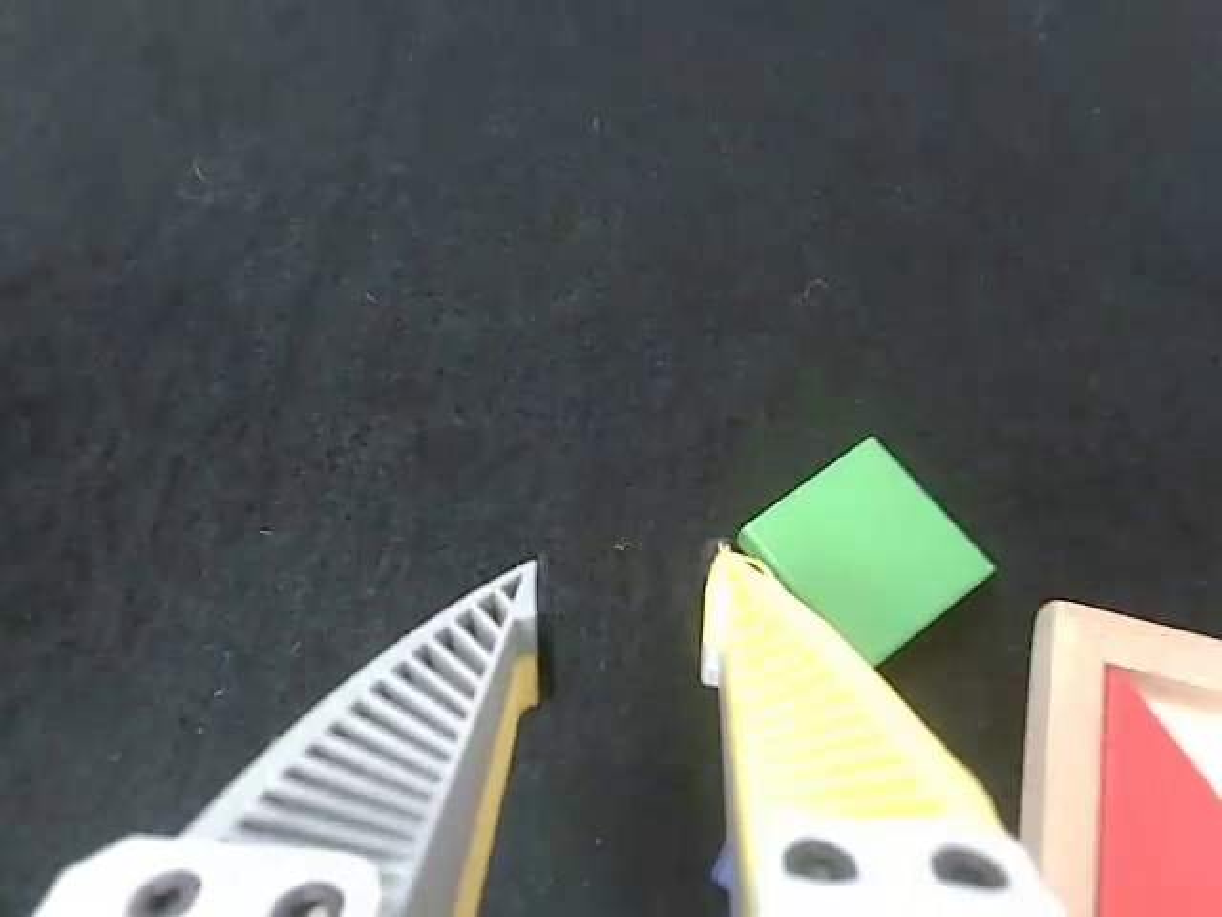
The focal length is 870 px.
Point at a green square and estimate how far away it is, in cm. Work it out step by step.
Pixel: (869, 549)
Edges: (800, 485), (930, 623)
Apparent span = √((930 − 800)² + (623 − 485)²) = 190 px
Actual span ≈ 3.4 cm
Depth = focal length × actual span / apparent span = 870 × 3.4 / 190 = 15.6 cm
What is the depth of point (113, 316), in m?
0.196
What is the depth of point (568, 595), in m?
0.168
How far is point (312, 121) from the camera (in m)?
0.219
